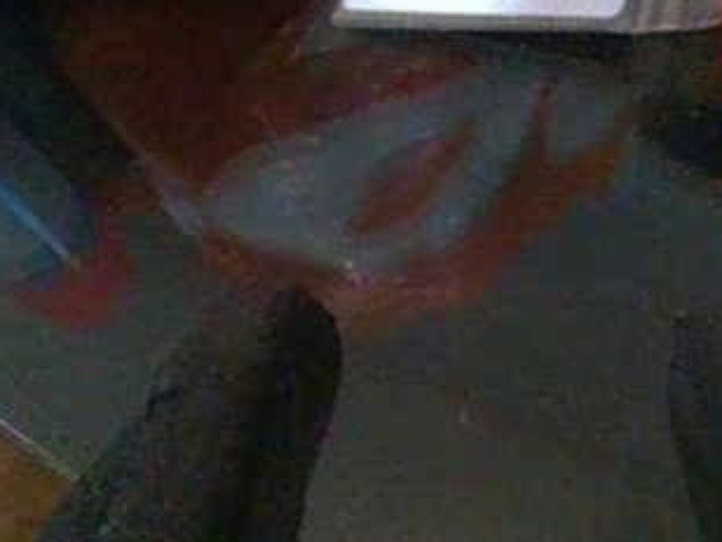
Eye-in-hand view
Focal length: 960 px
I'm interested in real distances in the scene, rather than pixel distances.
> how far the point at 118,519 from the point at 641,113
Straight-line distance, the point at 118,519 to the point at 641,113: 18.6 centimeters.
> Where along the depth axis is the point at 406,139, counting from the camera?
In camera coordinates, the point at 406,139 has a depth of 25.0 centimeters.
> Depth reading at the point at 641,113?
The point at 641,113 appears at a camera distance of 22.3 centimeters.
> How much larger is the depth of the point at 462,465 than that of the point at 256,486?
The range offset of the point at 462,465 beyond the point at 256,486 is 12.8 centimeters.
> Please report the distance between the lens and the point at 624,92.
The depth at the point at 624,92 is 22.8 centimeters.
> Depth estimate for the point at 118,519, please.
The camera is separated from the point at 118,519 by 6.5 centimeters.
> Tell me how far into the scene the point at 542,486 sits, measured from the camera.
Looking through the camera, the point at 542,486 is about 19.1 centimeters away.
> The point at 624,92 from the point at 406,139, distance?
The Euclidean distance from the point at 624,92 to the point at 406,139 measures 5.7 centimeters.
